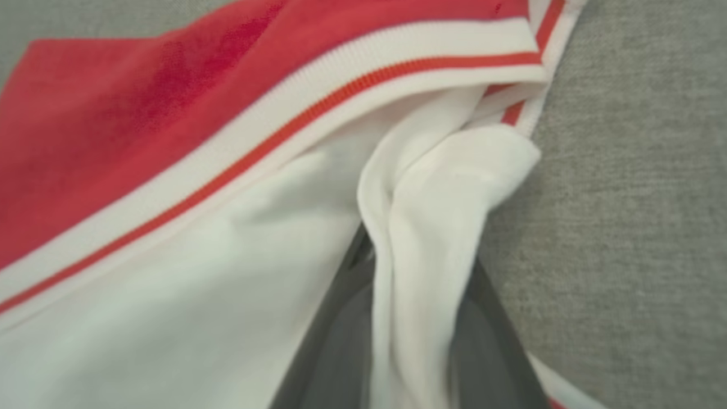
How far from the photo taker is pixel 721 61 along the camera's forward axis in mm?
80

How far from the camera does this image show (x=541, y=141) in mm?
88

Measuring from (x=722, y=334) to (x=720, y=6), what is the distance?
75 millimetres

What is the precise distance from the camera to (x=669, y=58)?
84 millimetres

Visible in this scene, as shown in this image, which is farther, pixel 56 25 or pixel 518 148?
pixel 56 25

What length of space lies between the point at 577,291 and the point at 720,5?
77 mm

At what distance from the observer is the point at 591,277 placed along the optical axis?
0.077 metres

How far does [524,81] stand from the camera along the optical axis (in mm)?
84

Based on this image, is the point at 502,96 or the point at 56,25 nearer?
the point at 502,96

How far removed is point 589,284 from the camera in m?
0.077

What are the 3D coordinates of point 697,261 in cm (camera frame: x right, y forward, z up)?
(6.3, 7.1, -1.1)

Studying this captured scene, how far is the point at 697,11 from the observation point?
86mm

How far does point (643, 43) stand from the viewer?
87 mm

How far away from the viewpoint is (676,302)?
7.1 centimetres

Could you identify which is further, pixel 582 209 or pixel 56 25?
pixel 56 25

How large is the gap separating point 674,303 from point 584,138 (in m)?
0.037

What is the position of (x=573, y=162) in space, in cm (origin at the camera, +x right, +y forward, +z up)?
(4.6, 8.4, 0.9)

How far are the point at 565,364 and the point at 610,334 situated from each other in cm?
1.0

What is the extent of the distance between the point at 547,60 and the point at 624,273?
5.1cm

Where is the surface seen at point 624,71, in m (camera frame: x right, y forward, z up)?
(0.060, 0.086, 0.030)

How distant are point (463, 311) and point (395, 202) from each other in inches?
1.05
